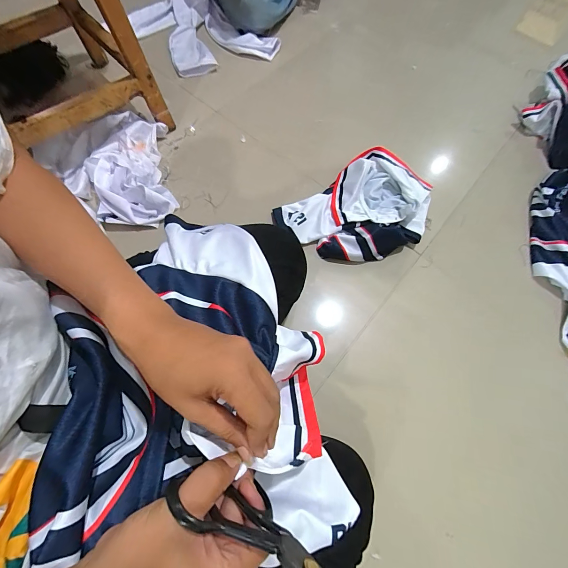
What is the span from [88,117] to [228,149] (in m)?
0.281

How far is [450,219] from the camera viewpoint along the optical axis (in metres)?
0.676

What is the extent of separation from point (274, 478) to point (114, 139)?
28.38 inches

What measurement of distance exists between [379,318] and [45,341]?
1.609 feet

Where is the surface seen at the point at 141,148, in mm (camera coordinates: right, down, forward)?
(-318, -301, 678)

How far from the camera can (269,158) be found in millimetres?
720

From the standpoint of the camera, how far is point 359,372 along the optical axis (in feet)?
1.730

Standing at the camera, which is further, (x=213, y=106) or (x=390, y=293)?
(x=213, y=106)

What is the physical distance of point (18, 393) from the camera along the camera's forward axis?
0.253 meters

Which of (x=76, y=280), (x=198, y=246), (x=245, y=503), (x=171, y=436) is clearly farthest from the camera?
(x=198, y=246)

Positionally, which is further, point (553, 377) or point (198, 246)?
point (553, 377)

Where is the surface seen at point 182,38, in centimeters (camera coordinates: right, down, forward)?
(-27.6, -67.0, 83.0)

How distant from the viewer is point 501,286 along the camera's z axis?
1.978 ft

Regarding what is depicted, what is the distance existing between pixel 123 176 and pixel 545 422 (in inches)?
37.45

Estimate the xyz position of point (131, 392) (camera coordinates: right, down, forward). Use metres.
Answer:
(-0.174, 0.123, 0.346)

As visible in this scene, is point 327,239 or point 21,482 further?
point 327,239

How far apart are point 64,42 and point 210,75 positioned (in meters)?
0.366

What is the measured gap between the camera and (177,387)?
0.806 feet

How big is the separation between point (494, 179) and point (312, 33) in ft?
2.249

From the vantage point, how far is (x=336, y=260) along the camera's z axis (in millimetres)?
622

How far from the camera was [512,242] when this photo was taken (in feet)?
2.143

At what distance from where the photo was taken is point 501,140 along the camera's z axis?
0.785m

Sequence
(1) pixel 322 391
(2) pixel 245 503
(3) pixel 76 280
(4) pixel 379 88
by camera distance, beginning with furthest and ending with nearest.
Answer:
(4) pixel 379 88
(1) pixel 322 391
(3) pixel 76 280
(2) pixel 245 503
